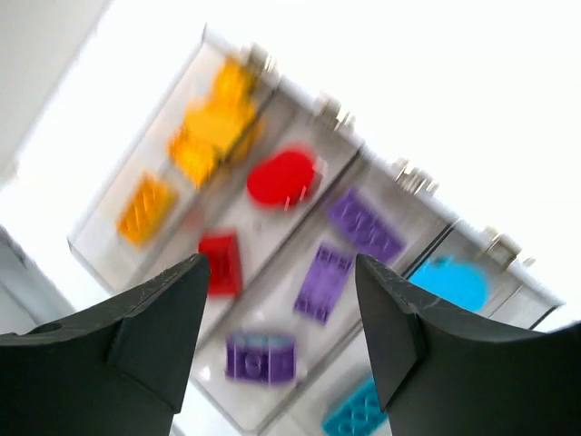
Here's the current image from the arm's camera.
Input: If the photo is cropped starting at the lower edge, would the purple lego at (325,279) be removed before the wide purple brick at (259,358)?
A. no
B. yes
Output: A.
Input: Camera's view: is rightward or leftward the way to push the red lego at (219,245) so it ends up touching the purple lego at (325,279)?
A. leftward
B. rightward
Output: B.
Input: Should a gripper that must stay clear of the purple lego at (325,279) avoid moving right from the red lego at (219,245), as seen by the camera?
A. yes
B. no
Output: A.
